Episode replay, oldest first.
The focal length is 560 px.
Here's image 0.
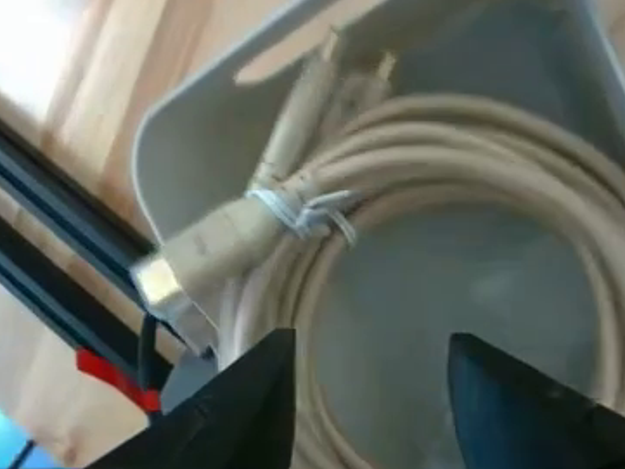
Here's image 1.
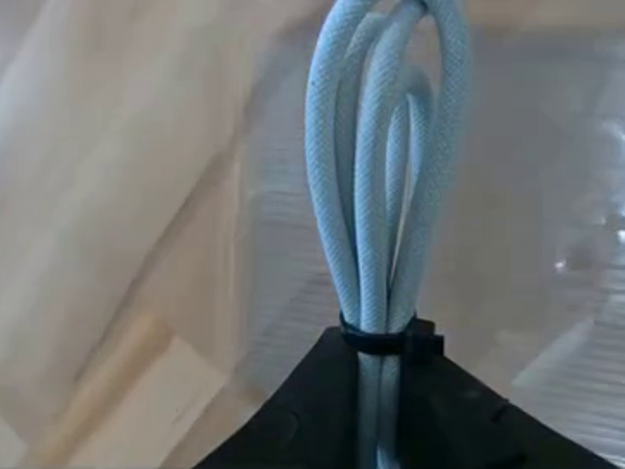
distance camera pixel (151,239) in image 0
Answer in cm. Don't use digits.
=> thirty-one centimetres
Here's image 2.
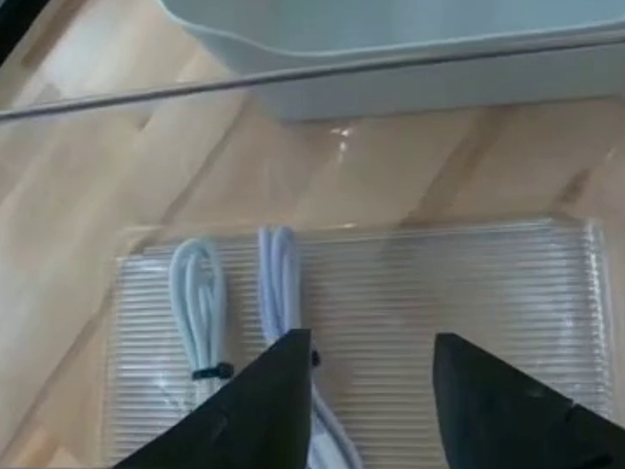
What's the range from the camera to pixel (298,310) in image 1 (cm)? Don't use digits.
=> twenty-one centimetres
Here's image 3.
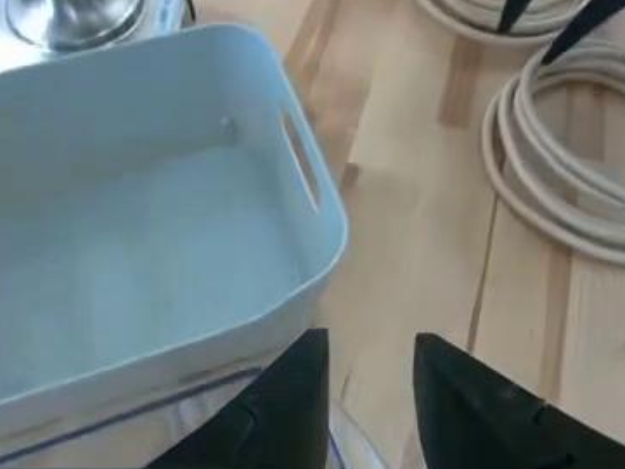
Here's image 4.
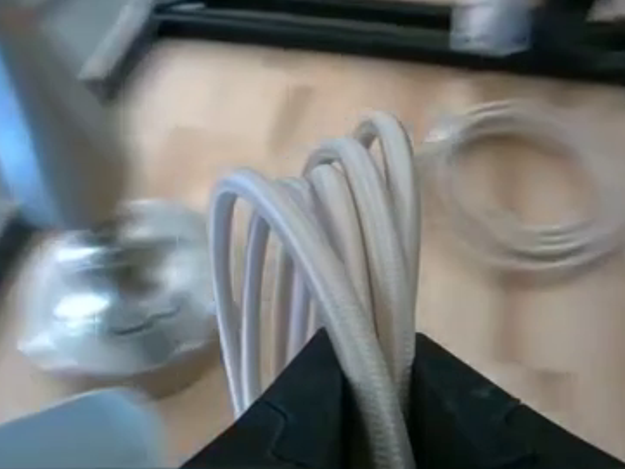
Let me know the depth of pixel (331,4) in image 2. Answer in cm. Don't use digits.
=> twenty-eight centimetres
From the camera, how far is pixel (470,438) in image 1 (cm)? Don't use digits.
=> six centimetres
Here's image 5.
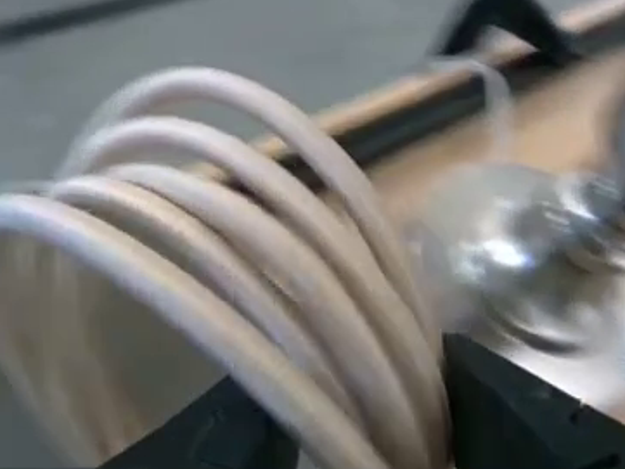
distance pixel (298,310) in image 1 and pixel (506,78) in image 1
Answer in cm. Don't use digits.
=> eleven centimetres
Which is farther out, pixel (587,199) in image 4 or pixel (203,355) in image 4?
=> pixel (587,199) in image 4
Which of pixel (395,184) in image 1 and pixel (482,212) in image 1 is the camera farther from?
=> pixel (482,212) in image 1
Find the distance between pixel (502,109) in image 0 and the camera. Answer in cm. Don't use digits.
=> eighteen centimetres
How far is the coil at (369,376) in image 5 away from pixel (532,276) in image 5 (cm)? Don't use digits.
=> seventeen centimetres
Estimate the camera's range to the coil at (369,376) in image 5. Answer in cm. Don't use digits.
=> eight centimetres
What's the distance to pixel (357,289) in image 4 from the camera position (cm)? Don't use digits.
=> nine centimetres
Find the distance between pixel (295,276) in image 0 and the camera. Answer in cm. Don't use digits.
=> nineteen centimetres
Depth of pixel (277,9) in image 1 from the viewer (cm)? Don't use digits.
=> twenty centimetres
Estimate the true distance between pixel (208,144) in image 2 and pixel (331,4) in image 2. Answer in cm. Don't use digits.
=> nine centimetres
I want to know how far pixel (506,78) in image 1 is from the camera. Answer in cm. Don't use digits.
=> eighteen centimetres
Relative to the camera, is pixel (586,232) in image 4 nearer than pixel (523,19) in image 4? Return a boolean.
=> true
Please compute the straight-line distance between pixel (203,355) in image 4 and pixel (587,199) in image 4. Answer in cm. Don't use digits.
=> twenty-nine centimetres
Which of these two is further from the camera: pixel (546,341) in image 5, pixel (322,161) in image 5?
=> pixel (546,341) in image 5
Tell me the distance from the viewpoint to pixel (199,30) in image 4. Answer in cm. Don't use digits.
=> fifty-five centimetres
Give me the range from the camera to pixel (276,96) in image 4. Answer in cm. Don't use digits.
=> fifty centimetres
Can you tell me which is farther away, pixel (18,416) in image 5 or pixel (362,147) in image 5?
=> pixel (362,147) in image 5
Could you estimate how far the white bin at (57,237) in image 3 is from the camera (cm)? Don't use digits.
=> thirty-one centimetres
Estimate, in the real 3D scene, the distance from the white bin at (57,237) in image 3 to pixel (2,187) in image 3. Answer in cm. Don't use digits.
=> four centimetres
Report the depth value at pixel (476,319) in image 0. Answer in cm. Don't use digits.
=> twenty-four centimetres
